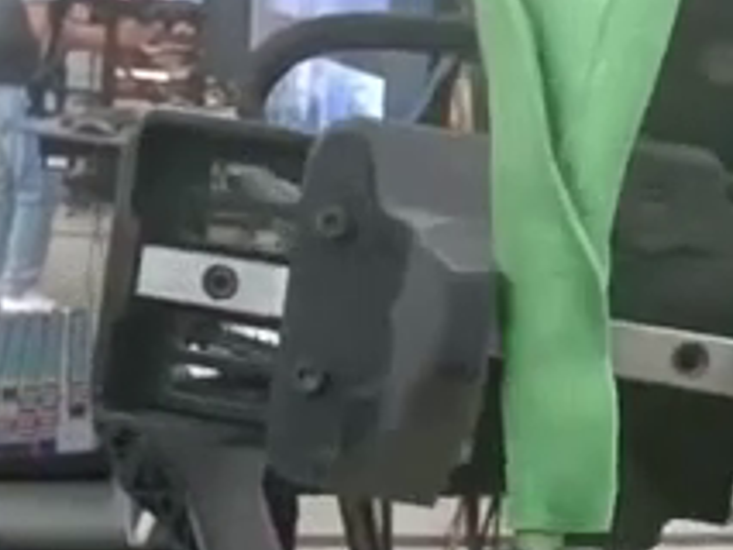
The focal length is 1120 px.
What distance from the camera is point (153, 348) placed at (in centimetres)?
20.8

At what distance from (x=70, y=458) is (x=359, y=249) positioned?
0.838m

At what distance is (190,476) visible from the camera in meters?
0.604

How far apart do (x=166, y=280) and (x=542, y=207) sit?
0.347 feet

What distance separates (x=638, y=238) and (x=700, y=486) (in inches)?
1.87

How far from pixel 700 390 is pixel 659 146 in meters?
0.046

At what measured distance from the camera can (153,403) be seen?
8.18 inches

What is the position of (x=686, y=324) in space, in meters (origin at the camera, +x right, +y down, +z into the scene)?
(0.058, 0.009, 0.198)

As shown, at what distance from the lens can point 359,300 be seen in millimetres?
184

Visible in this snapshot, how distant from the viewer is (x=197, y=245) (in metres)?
0.210

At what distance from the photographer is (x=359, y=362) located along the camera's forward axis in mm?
183

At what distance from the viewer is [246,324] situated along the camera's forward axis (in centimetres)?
20.8

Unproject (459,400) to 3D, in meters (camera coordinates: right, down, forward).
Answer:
(0.013, 0.017, 0.151)

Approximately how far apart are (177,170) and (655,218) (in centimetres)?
8.8

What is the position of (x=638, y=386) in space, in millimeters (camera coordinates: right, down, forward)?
(50, 20, 200)

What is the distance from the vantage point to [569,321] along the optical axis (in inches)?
4.44

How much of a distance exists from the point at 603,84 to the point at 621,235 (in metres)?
0.089

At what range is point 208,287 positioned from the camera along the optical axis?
0.207 meters
